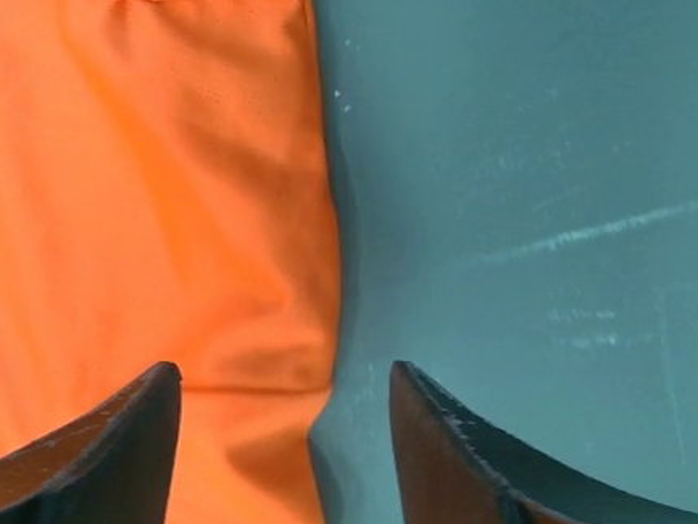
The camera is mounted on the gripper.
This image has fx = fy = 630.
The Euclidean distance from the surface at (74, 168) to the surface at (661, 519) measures 19.4 centimetres.
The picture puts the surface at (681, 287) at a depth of 19.4 centimetres.
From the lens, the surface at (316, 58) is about 19.1 centimetres away.
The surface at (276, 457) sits 20.4 centimetres from the camera.
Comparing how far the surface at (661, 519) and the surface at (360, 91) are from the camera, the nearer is the surface at (661, 519).
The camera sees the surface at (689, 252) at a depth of 19.2 centimetres.
